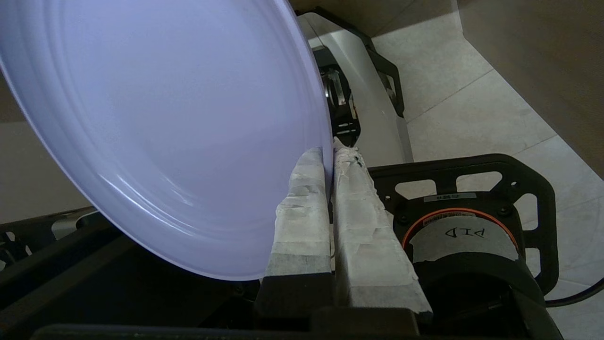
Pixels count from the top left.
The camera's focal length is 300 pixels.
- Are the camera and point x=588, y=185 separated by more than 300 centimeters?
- nope
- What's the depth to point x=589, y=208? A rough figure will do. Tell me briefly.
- Approximately 120 centimeters.
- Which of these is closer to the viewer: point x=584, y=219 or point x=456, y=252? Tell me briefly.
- Point x=456, y=252 is in front.
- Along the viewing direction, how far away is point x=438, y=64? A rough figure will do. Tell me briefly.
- The depth is 104 centimeters.
